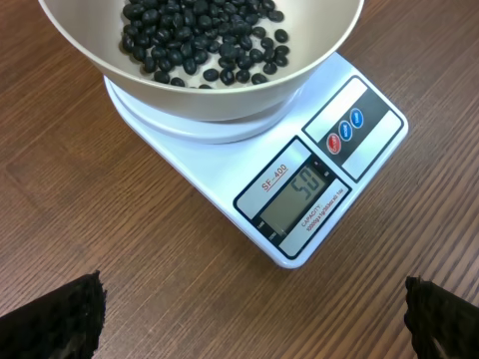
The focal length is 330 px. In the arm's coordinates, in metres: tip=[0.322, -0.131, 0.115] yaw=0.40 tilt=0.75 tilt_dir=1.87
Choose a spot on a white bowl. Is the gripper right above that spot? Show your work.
White bowl: at (89, 20)
Spot straight below the gripper: (242, 285)
Error right in the image ≈ -0.095 m
Error up in the image ≈ 0.145 m
Image right, in the arm's axes = (cos(yaw), sin(yaw)) = (cos(0.40), sin(0.40)) = (0.921, 0.389)
Image up, in the arm's axes = (-sin(yaw), cos(yaw)) = (-0.389, 0.921)
Move = error right * image right + error up * image up = -0.095 * (0.921, 0.389) + 0.145 * (-0.389, 0.921) = (-0.144, 0.097) m
New position = tip + move = (0.322, -0.131) + (-0.144, 0.097) = (0.178, -0.034) m
Length of the move = sqrt((-0.144)^2 + 0.097^2) = 0.174 m
Lined up (within 0.02 m)? 0.174 >= 0.02, so no
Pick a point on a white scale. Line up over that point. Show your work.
White scale: at (282, 166)
Spot straight below the gripper: (242, 285)
Error right in the image ≈ 0.025 m
Error up in the image ≈ 0.079 m
Image right, in the arm's axes = (cos(yaw), sin(yaw)) = (cos(0.40), sin(0.40)) = (0.921, 0.389)
Image up, in the arm's axes = (-sin(yaw), cos(yaw)) = (-0.389, 0.921)
Move = error right * image right + error up * image up = 0.025 * (0.921, 0.389) + 0.079 * (-0.389, 0.921) = (-0.008, 0.082) m
New position = tip + move = (0.322, -0.131) + (-0.008, 0.082) = (0.314, -0.049) m
Length of the move = sqrt((-0.008)^2 + 0.082^2) = 0.082 m
Lined up to begin with (within 0.02 m)? 0.082 >= 0.02, so no
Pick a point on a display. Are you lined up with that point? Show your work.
Display: at (297, 195)
Spot straight below the gripper: (242, 285)
Error right in the image ≈ 0.035 m
Error up in the image ≈ 0.059 m
Image right, in the arm's axes = (cos(yaw), sin(yaw)) = (cos(0.40), sin(0.40)) = (0.921, 0.389)
Image up, in the arm's axes = (-sin(yaw), cos(yaw)) = (-0.389, 0.921)
Move = error right * image right + error up * image up = 0.035 * (0.921, 0.389) + 0.059 * (-0.389, 0.921) = (0.009, 0.068) m
New position = tip + move = (0.322, -0.131) + (0.009, 0.068) = (0.331, -0.063) m
Length of the move = sqrt(0.009^2 + 0.068^2) = 0.069 m
Lined up (within 0.02 m)? 0.069 >= 0.02, so no
